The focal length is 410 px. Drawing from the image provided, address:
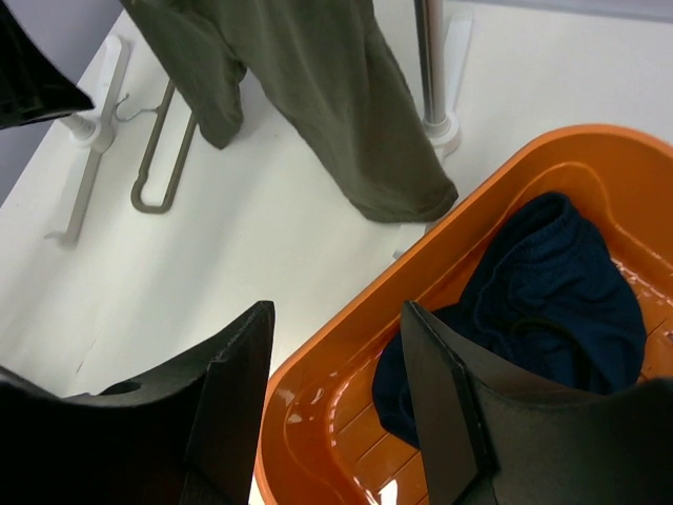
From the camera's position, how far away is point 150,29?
429mm

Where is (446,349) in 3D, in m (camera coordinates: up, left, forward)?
(-0.022, -0.025, 0.096)

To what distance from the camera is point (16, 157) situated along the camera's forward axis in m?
0.664

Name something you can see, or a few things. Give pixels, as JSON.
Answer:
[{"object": "shorts", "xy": [315, 95]}]

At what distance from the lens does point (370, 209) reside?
0.468 metres

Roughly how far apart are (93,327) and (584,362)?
1.859ft

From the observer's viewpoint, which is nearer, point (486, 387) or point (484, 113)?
point (486, 387)

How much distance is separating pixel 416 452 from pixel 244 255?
306 mm

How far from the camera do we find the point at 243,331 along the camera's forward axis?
111 millimetres

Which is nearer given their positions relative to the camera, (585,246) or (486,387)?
(486,387)

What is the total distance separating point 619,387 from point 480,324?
0.113 metres

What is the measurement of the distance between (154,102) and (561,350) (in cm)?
65.4

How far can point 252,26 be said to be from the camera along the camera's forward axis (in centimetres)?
30.6

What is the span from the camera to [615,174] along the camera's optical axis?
1.110 ft

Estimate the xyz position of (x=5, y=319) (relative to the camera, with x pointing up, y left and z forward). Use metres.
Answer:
(-0.088, 0.475, 0.577)

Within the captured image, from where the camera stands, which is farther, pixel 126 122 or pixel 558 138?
pixel 126 122

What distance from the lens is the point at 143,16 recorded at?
0.412 metres

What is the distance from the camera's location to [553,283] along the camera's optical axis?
35.1 cm
